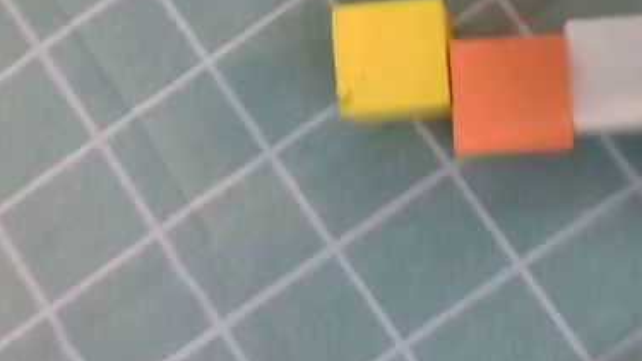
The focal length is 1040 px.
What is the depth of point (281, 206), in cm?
36.3
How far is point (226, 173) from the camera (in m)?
0.368
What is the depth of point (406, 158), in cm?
36.0
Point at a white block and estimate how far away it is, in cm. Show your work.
Pixel: (624, 74)
Edges: (619, 18), (627, 131)
Apparent span = √((627 - 619)² + (131 - 18)²) = 113 px
Actual span ≈ 3.5 cm
Depth = focal length × actual span / apparent span = 1040 × 3.5 / 113 = 32.2 cm
